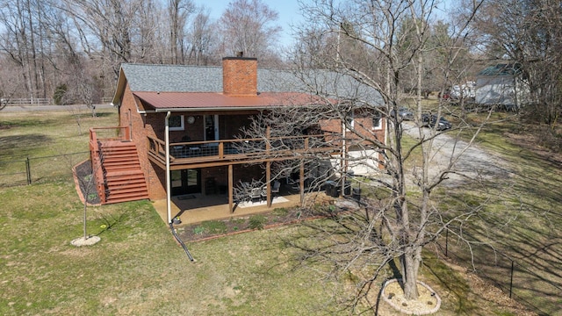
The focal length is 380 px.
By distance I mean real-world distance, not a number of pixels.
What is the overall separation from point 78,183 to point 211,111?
8.76 meters

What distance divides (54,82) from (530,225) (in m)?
66.7

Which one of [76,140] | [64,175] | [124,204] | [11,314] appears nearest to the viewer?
[11,314]

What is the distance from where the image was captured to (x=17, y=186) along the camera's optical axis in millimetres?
18078

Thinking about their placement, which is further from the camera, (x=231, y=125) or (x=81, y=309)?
(x=231, y=125)

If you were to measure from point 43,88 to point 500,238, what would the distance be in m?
67.2

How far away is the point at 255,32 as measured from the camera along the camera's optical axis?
184 feet

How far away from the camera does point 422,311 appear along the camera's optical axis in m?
9.52

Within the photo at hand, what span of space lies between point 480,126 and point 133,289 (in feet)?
32.8

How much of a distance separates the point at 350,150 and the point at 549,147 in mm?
17402

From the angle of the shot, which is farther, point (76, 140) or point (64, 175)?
point (76, 140)

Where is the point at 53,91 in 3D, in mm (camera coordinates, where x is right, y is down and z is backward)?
(-36222, -10539, -59750)

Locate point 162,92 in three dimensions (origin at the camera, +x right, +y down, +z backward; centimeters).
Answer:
(-551, -303, -1741)

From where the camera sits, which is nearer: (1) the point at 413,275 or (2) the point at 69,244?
(1) the point at 413,275

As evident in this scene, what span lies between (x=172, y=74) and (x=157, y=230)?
8.63m

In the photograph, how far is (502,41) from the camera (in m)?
22.5

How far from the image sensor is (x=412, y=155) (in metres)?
26.2

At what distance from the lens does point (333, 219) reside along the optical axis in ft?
51.5

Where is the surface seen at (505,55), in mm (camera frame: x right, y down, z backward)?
(19566, -8922, -32781)

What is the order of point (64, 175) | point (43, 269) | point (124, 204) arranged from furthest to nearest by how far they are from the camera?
point (64, 175) → point (124, 204) → point (43, 269)

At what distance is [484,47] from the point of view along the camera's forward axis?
80.6ft

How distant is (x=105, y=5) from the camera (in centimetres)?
4128

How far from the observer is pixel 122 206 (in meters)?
16.5
